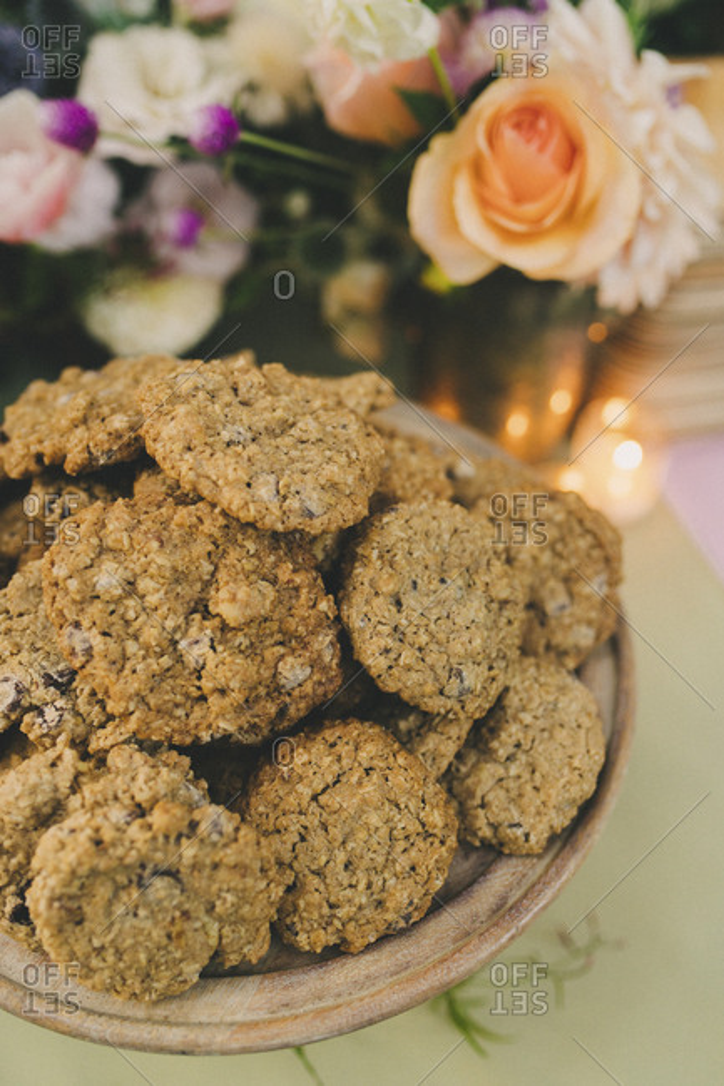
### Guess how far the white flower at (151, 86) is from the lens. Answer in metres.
0.451 metres

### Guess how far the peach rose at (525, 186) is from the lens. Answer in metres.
0.439 metres

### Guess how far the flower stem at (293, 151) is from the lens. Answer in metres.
0.471 metres

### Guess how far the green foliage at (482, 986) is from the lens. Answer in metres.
0.439 metres

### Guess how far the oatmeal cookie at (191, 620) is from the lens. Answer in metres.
0.366 metres

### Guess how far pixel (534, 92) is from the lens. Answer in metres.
0.424 metres

